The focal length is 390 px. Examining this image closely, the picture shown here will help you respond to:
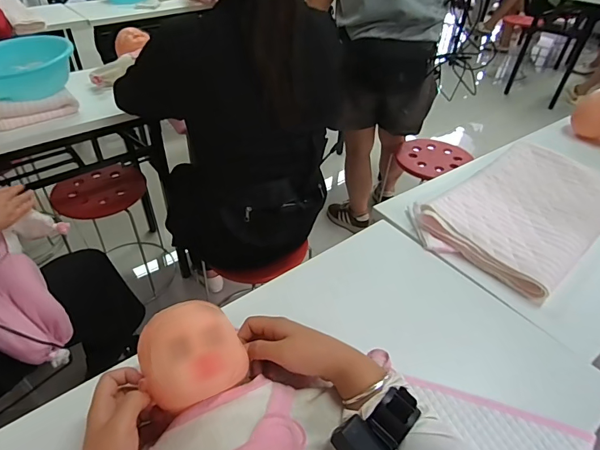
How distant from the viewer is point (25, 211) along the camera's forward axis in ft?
2.40

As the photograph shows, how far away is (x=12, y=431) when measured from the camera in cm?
51.9

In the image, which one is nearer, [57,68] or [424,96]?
[57,68]

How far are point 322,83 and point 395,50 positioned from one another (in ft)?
1.68

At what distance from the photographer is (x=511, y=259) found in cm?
62.5

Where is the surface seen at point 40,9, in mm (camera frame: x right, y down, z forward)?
(-1081, -897, 1532)

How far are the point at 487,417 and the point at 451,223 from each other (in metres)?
0.31

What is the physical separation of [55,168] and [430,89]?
1.23 meters

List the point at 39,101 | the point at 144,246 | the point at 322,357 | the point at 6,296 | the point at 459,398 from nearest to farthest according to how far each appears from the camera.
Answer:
the point at 322,357 → the point at 459,398 → the point at 6,296 → the point at 39,101 → the point at 144,246

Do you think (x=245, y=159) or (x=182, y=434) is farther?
(x=245, y=159)

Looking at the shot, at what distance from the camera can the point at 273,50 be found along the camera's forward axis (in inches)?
27.45

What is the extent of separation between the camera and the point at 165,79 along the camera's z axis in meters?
0.78

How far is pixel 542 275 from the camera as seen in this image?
0.61 m

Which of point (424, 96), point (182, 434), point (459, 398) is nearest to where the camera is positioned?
point (182, 434)

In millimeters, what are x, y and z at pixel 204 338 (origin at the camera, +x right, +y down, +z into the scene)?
(-100, 118, 396)

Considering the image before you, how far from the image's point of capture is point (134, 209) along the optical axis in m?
1.60

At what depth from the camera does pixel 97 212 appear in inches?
48.09

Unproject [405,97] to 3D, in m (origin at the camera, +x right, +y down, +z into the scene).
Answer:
(0.346, -0.423, 1.291)

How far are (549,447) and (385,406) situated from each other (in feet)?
0.69

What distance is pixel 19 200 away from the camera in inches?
28.73

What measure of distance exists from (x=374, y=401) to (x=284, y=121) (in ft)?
1.81

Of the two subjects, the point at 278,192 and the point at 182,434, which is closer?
the point at 182,434

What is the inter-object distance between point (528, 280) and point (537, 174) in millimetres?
329
